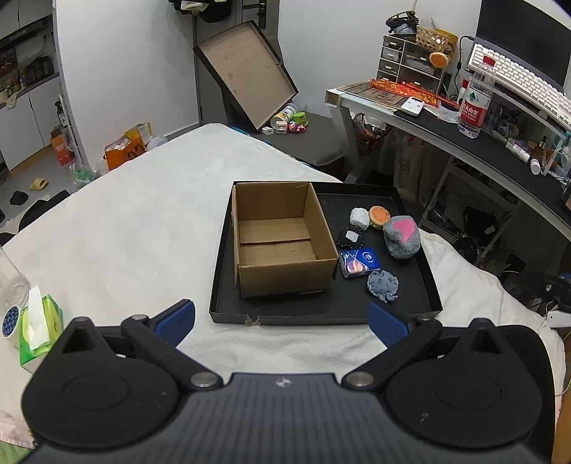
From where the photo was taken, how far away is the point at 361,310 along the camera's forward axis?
17.39 inches

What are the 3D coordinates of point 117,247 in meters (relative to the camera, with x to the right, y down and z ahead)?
(-0.365, 0.022, 0.509)

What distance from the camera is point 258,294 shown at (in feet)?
1.40

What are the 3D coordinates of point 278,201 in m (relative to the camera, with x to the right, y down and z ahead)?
(-0.006, -0.073, 0.534)

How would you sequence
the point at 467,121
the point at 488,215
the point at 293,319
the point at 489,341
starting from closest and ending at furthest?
the point at 489,341
the point at 293,319
the point at 467,121
the point at 488,215

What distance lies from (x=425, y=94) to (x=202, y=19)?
136.1cm

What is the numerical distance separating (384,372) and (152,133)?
1876 millimetres

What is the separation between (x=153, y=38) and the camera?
1.18 meters

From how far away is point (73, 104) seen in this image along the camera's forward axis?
3.441 ft

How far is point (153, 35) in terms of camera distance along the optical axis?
1162mm

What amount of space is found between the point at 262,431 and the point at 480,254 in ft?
3.42

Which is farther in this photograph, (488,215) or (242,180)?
(488,215)

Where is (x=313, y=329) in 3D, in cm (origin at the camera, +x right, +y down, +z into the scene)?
(5.3, 14.8, 41.2)

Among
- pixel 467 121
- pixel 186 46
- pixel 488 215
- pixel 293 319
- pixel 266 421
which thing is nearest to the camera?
pixel 266 421

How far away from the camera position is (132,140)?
1.29 meters

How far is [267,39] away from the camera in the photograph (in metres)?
0.92

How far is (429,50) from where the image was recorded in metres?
0.57

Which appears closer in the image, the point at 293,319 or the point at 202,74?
the point at 293,319

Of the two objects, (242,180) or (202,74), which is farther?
(202,74)

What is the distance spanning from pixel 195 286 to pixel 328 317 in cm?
23.8

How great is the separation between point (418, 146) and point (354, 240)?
50.4 cm

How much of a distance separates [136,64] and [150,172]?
1139 millimetres

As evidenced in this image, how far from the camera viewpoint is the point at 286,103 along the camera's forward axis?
1054 millimetres
